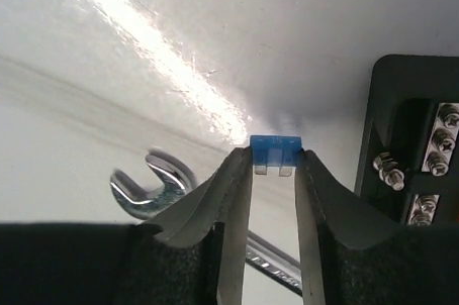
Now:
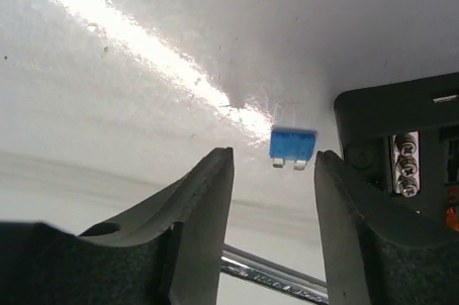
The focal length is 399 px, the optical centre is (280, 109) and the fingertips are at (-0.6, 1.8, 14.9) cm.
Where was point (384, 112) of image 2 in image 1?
[435, 78]
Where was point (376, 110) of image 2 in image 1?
[426, 75]
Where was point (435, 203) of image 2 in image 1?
[457, 189]
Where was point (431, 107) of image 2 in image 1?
out of view
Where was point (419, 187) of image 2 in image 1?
[448, 167]
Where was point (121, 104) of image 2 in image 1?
[141, 18]
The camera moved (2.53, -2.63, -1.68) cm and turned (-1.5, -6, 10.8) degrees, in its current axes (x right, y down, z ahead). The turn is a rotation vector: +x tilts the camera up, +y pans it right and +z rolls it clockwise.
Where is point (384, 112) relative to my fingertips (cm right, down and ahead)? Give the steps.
Match in image 1: (435, 78)
Lens distortion: small
Corrected for the turn = (435, 78) rotated by (1.5, 6, -10.8) degrees = (476, 32)
Parallax in x = 476 - 384 = 92 px
Pixels from centre = 476 - 280 = 196 px
Depth = (focal length · move right - pixels from centre · move ahead) / parallax = (399 · 2.53 - 196 · (-1.68)) / 92 = (1009.47 - (-329.28)) / 92 = 1338.75 / 92 = 14.6 cm
Right of the camera = (x - centre x) · depth / focal length = (384 - 280) · 14.6 / 399 = 3.8 cm
Down from the camera = (y - centre y) · depth / focal length = (112 - 109) · 14.6 / 399 = 0.1 cm
From the fingertips = (right, down, depth) - fingertips = (3.8, 0.1, 14.6) - (-0.6, 1.8, 14.9) = (4.4, -1.7, -0.3) cm
Would the fingertips close on that exact spot? maybe
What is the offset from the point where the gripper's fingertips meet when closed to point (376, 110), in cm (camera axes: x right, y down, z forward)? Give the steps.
Match in image 1: (426, 75)
Lens distortion: small
Corrected for the turn = (426, 75) rotated by (1.5, 6, -10.8) degrees = (465, 31)
Parallax in x = 465 - 376 = 89 px
Pixels from centre = 465 - 280 = 185 px
Depth = (focal length · move right - pixels from centre · move ahead) / parallax = (399 · 2.53 - 185 · (-1.68)) / 89 = (1009.47 - (-310.8)) / 89 = 1320.27 / 89 = 14.8 cm
Right of the camera = (x - centre x) · depth / focal length = (376 - 280) · 14.8 / 399 = 3.6 cm
Down from the camera = (y - centre y) · depth / focal length = (110 - 109) · 14.8 / 399 = 0.0 cm
From the fingertips = (right, down, depth) - fingertips = (3.6, 0.0, 14.8) - (-0.6, 1.8, 14.9) = (4.2, -1.8, -0.1) cm
Would the fingertips close on that exact spot? maybe
